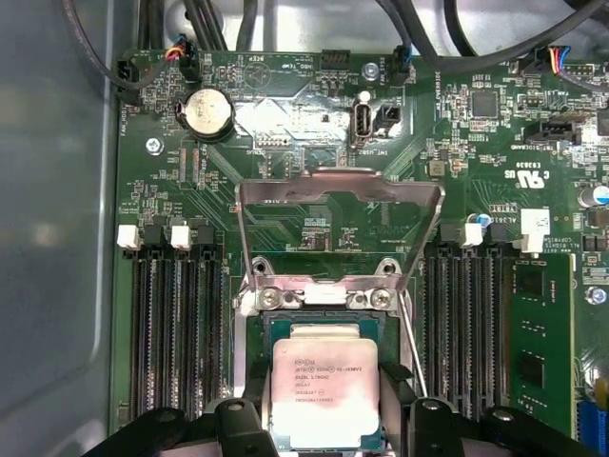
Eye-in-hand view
Tell me the distance from the camera to pixel column 341, row 69. Answer in cm. Round it. 17
depth of pixel column 180, row 74
Answer in cm. Round it. 17
i need the depth for the socket at column 255, row 341
Answer in cm. Round it. 16
distance the socket at column 255, row 341 and the cpu cover at column 245, row 233
Answer in cm. Round it. 5
How far does the camera sit from the cpu cover at column 245, row 233, in cm? Round it. 16
How far is pixel column 447, row 362 from me, looking through this camera, in cm? Round it. 16
distance from camera to pixel column 247, row 190, in cm? Round it. 16
